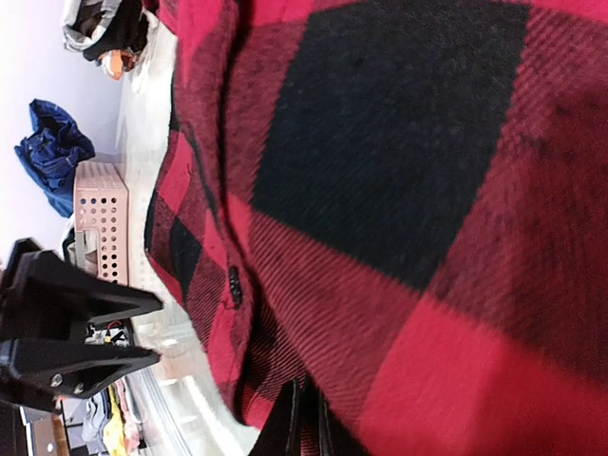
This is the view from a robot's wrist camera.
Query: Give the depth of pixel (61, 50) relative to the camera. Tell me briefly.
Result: Maybe 47.3 cm.
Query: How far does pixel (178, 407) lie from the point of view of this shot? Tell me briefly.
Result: 29.5 cm or so.
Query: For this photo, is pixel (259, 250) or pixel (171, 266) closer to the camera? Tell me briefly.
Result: Pixel (259, 250) is nearer the lens.
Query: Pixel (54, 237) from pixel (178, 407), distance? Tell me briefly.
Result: Looks like 57.2 cm.
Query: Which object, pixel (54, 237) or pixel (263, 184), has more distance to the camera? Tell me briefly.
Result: Probably pixel (54, 237).
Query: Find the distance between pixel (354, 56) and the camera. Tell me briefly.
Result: Estimated at 6.0 cm.
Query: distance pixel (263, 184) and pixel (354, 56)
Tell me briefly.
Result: It's about 3.8 cm.
